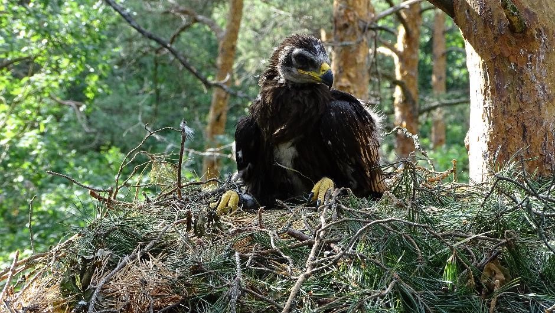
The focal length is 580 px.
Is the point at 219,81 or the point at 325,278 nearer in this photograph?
the point at 325,278

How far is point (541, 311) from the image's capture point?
233 cm

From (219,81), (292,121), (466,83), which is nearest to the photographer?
(292,121)

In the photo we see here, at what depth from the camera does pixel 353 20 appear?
24.7 ft

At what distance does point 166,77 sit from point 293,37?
43.9 ft

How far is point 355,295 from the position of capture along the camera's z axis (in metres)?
2.33

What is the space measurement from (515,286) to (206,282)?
52.1 inches

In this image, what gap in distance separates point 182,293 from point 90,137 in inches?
584

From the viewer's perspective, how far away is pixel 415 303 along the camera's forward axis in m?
2.32

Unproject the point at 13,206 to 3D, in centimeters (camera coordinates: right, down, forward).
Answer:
(-495, 95, 1084)

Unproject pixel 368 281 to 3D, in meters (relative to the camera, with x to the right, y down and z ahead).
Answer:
(0.39, 0.53, 2.46)

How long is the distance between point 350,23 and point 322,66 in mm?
3589

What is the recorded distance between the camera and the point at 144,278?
263 cm

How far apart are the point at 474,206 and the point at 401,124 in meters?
6.55

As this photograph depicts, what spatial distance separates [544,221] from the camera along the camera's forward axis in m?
2.49

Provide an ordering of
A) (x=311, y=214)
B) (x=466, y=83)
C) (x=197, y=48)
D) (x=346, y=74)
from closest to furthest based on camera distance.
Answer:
(x=311, y=214)
(x=346, y=74)
(x=197, y=48)
(x=466, y=83)

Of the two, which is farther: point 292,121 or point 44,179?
point 44,179

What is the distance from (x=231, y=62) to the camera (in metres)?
11.1

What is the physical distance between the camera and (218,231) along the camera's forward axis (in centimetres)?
306

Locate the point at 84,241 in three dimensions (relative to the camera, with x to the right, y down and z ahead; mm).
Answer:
(-1035, 458, 3107)

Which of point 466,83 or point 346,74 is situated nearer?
point 346,74

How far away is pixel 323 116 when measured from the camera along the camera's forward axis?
419cm

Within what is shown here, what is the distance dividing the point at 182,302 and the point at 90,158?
12864 millimetres
